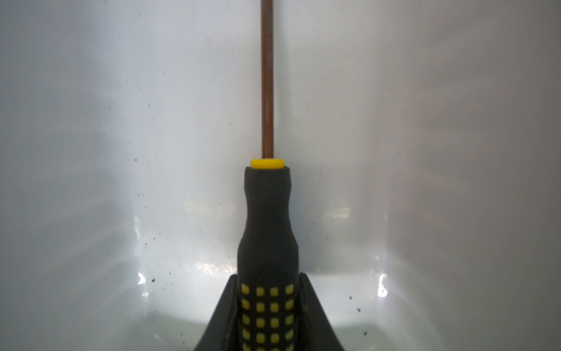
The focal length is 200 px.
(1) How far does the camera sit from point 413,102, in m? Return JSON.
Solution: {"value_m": 0.089}
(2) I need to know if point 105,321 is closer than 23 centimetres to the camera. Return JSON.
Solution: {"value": true}
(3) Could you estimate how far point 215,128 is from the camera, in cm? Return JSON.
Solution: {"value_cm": 9.5}
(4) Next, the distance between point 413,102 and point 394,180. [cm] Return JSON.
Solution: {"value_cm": 3.4}
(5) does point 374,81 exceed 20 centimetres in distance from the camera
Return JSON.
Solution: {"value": false}
